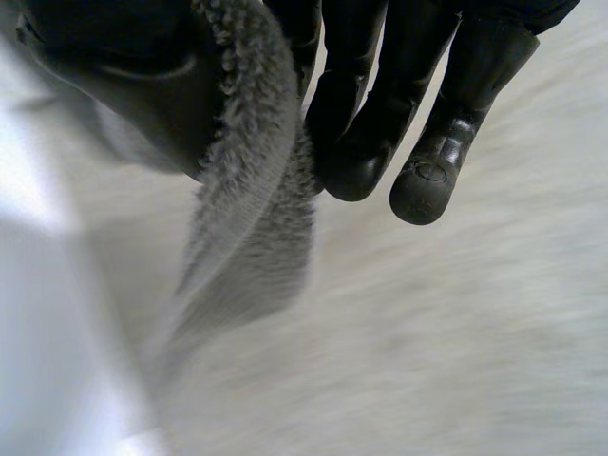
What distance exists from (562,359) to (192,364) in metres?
0.522

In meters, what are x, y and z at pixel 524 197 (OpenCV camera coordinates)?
(0.330, -0.041, 0.547)

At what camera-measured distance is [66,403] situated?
0.448 metres

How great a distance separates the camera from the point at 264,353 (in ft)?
1.850

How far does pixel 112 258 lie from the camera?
65.8 centimetres

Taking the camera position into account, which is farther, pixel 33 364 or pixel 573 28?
pixel 573 28

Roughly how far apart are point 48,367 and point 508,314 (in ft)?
1.972

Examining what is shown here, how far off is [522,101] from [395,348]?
429 mm

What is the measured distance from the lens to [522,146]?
567 millimetres

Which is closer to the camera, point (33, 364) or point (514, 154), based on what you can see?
point (33, 364)

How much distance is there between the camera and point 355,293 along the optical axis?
563mm

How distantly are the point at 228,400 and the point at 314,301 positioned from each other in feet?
0.639

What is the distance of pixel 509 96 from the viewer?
59.0 cm

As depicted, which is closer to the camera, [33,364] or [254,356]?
[33,364]

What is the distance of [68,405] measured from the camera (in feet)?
1.474

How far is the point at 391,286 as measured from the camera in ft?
1.820

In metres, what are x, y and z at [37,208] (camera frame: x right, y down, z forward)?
(-0.434, -0.027, 0.611)

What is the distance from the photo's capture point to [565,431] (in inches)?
18.30

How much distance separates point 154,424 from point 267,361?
199 mm

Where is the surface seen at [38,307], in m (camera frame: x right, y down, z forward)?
(-0.348, 0.109, 0.492)

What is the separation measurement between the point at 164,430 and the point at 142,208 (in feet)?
1.210
